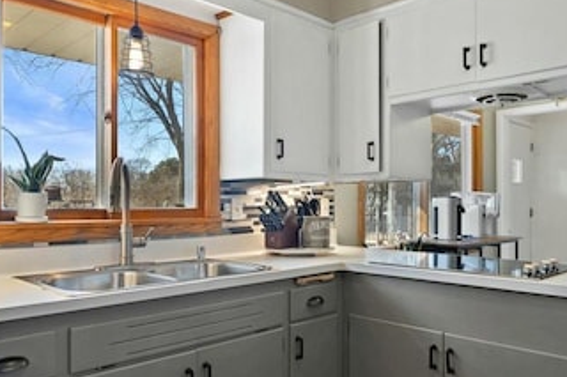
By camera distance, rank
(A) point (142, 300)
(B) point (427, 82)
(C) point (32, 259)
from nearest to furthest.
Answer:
(A) point (142, 300)
(C) point (32, 259)
(B) point (427, 82)

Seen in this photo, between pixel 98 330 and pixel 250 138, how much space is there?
130 cm

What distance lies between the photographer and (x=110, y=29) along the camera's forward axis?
2.48m

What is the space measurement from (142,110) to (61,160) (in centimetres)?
48

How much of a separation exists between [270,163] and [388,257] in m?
0.73

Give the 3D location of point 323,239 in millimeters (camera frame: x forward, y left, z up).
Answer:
(2871, -223, -281)

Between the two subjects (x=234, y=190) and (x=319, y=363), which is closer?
(x=319, y=363)

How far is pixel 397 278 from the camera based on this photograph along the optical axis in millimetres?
2203

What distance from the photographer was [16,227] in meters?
2.07

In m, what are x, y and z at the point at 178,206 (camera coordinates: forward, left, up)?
(2.74, 0.53, -0.09)

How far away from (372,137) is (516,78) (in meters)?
0.79

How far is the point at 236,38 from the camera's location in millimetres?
2774

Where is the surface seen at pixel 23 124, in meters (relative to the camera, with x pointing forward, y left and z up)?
(2.24, 1.04, 0.25)

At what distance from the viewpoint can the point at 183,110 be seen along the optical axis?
111 inches

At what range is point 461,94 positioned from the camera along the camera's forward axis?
245cm

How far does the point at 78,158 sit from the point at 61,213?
0.25 metres

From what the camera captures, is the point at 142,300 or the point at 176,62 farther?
the point at 176,62

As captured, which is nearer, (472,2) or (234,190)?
(472,2)

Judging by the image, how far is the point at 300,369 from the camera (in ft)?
7.23

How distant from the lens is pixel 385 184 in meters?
3.32

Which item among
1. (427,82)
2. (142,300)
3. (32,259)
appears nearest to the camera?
(142,300)

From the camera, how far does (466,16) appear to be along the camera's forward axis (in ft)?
7.81

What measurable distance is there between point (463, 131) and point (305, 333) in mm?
2892
